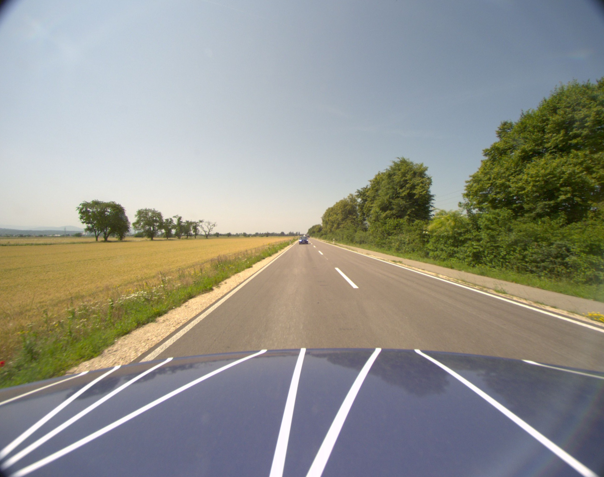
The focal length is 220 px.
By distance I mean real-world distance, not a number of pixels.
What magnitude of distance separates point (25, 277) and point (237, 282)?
49.6 ft

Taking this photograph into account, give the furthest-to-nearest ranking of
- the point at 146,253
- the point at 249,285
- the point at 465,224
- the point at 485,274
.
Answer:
the point at 146,253
the point at 465,224
the point at 485,274
the point at 249,285

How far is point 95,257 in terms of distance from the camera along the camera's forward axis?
2382cm

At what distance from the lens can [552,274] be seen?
8439 millimetres

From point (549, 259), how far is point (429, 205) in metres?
25.0

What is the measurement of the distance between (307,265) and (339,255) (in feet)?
21.7

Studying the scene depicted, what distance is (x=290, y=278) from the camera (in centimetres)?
888

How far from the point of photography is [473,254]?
12082mm

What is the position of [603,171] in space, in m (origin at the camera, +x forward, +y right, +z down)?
(10.30, 14.18, -3.13)

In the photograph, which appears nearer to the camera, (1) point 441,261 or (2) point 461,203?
(2) point 461,203

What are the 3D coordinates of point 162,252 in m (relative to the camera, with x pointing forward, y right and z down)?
(29.35, -18.34, 1.88)

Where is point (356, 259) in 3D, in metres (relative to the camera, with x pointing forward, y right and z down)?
(15.53, 3.81, 1.45)

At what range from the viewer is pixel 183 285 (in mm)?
8451

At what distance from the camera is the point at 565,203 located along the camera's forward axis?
1189 centimetres

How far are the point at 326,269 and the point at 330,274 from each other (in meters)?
1.35

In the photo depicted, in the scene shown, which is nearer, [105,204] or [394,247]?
[394,247]

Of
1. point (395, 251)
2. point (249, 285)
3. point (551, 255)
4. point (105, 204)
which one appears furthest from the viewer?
point (105, 204)

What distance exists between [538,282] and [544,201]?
21.8 ft

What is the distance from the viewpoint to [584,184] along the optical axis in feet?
31.4

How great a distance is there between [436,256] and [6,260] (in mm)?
37399

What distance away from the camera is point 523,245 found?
31.7ft

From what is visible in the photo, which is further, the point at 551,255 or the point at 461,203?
the point at 461,203

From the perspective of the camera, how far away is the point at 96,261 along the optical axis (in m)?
20.5
